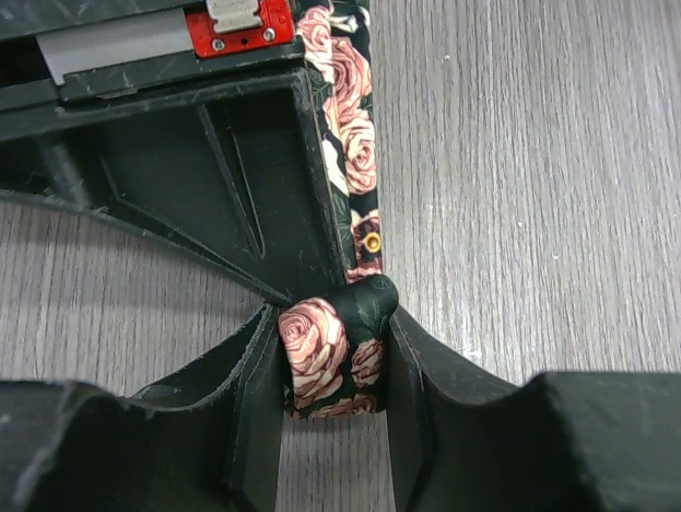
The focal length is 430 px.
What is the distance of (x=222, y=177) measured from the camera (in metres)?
0.109

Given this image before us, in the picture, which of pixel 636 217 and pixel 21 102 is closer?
pixel 21 102

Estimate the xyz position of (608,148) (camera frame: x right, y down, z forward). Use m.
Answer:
(0.107, -0.043, 0.170)

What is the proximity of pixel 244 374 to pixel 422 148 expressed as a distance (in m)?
0.116

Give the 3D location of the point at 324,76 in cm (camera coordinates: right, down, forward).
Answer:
(-0.5, -6.0, 14.3)

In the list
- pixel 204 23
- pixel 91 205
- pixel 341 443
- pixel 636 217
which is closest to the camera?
pixel 204 23

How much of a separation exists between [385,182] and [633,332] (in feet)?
0.353

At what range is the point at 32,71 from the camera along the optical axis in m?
0.089

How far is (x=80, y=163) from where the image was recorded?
10.0 centimetres

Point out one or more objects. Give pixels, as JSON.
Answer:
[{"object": "tie", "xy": [326, 356]}]

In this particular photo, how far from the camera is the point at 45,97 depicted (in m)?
0.087

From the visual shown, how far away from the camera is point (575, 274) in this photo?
15.9cm

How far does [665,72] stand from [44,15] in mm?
217

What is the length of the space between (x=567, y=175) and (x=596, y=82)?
0.044 meters

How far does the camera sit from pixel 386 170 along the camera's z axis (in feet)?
0.537

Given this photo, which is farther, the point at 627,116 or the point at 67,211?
the point at 627,116

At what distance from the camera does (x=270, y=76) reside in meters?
0.088

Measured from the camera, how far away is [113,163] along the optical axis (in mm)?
106
